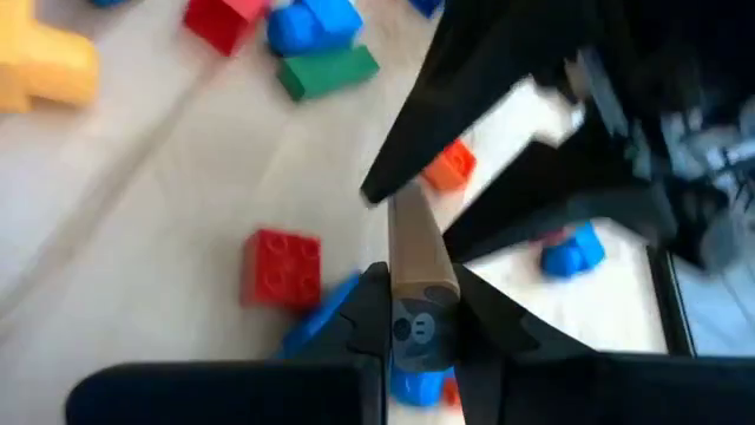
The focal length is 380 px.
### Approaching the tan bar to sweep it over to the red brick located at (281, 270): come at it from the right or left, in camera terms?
right

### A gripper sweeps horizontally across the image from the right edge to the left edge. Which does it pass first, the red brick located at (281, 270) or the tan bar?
the tan bar

